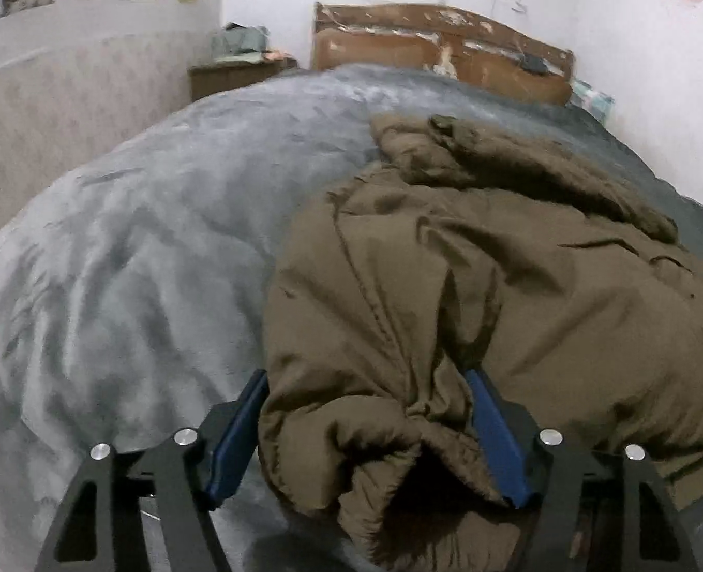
Q1. For the blanket at 134,253 and pixel 146,440, how much farther from the camera is the first? In centimeters, please.
A1. Around 9.6 cm.

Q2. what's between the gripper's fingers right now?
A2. a bunched-up end of the brown padded garment is between them.

Q3. distance from the blanket at 134,253 to pixel 377,49? In centimeters, please.
A3. Around 204.9 cm.

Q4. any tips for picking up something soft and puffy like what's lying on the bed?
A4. pinch a good fold of the fabric and lift it slowly so it doesn't slip or snag.

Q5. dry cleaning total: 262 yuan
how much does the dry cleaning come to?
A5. 262 yuan

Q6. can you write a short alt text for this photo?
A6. a robot gripper works with a piece of clothing on a bed in a plain room.

Q7. Which one's nearer, pixel 352,122 or pixel 200,385?
A7. Pixel 200,385.

Q8. Find the depth of pixel 344,118. In centimeters, please.
A8. Around 56.4 cm.

